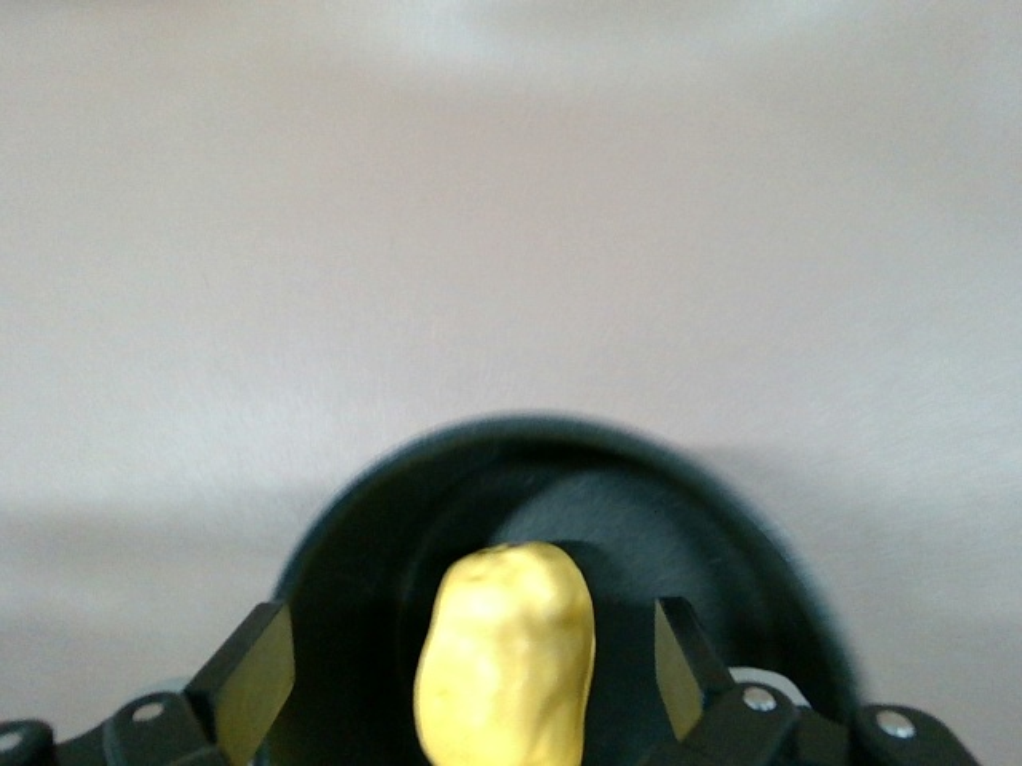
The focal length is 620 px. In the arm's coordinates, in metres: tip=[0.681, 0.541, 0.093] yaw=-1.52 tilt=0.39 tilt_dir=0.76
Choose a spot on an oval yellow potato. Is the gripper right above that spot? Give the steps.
Oval yellow potato: pixel (505, 663)
Where the gripper would land: (505, 593)
Gap right in the picture: about 0.000 m
Gap up in the picture: about -0.020 m
Picture right, in the arm's axes = (cos(yaw), sin(yaw)) = (cos(-1.52), sin(-1.52)) = (0.051, -0.999)
Picture up, in the arm's axes = (-sin(yaw), cos(yaw)) = (0.999, 0.051)
Move = gap right * picture right + gap up * picture up = 0.000 * (0.051, -0.999) + (-0.020) * (0.999, 0.051) = (-0.020, -0.001) m
New position = tip + move = (0.681, 0.541) + (-0.020, -0.001) = (0.661, 0.540) m
Length of the move = sqrt((-0.020)^2 + (-0.001)^2) = 0.02002 m
Lined up (within 0.02 m)? 0.02002 >= 0.02, so no
